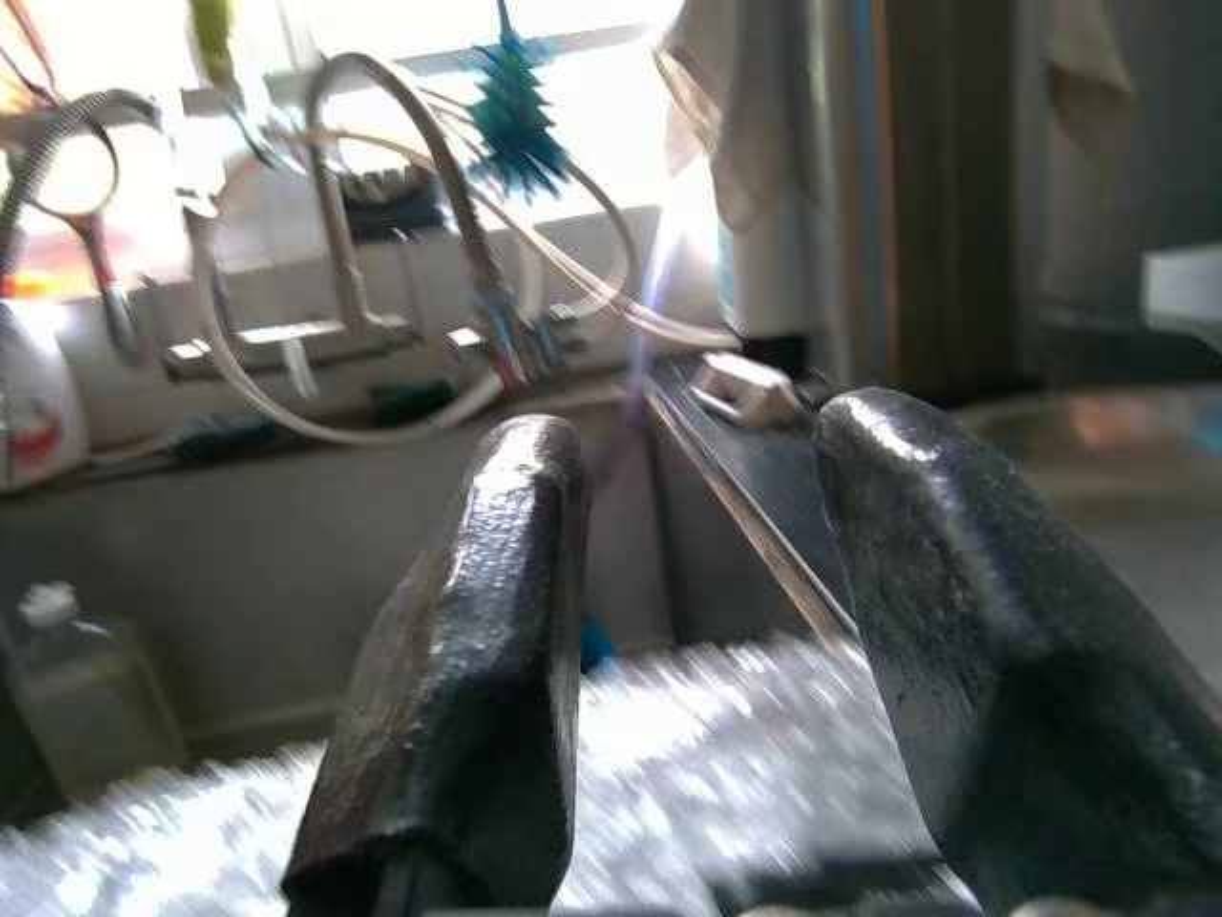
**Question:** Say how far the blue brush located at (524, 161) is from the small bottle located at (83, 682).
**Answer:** about 46.3 centimetres

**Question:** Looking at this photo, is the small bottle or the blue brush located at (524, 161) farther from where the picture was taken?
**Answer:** the small bottle

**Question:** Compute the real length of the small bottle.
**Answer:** about 15.3 centimetres

